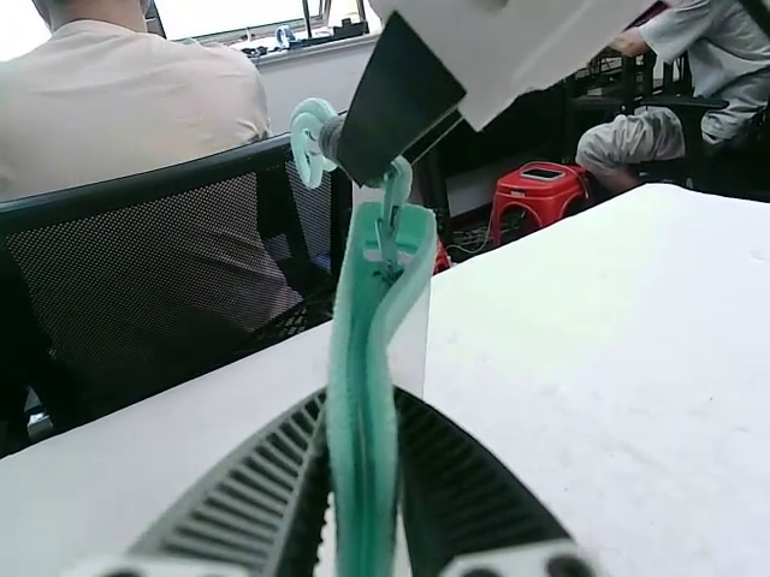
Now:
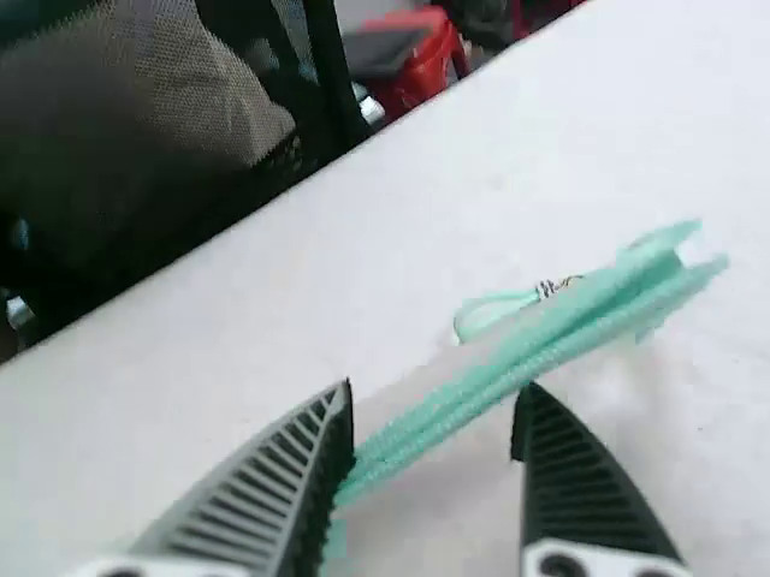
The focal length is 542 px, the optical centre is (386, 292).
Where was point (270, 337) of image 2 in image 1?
[285, 405]
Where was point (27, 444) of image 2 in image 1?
[67, 468]
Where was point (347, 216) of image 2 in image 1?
hidden
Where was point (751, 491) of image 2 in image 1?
[611, 511]
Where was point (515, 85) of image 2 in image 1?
[492, 262]
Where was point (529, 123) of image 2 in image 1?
[498, 285]
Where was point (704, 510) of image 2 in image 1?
[579, 521]
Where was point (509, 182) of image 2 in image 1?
[478, 319]
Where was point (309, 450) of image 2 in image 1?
on the gripper
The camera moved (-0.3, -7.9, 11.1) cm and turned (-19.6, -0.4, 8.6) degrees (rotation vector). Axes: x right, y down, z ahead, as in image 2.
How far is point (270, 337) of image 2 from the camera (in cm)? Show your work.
Same point in image 1: (285, 405)
Lens distortion: small
Corrected for the turn = (285, 405) rotated by (19.6, 0.4, -8.6) degrees = (294, 232)
Parallax in y = 232 − 337 = -105 px
Pixels from centre = 232 − 292 = -60 px
Depth = (focal length × move down − pixels from centre × move ahead) / parallax = (542 × (-7.9) − (-60) × 11.1) / (-105) = (-4281.8 − (-666)) / (-105) = -3615.8 / (-105) = 34.4 cm
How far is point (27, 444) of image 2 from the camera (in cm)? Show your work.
Same point in image 1: (67, 468)
Lens distortion: small
Corrected for the turn = (67, 468) rotated by (19.6, 0.4, -8.6) degrees = (106, 319)
Parallax in y = 319 − 444 = -125 px
Pixels from centre = 319 − 292 = 27 px
Depth = (focal length × move down − pixels from centre × move ahead) / parallax = (542 × (-7.9) − 27 × 11.1) / (-125) = (-4281.8 − 299.7) / (-125) = -4581.5 / (-125) = 36.7 cm
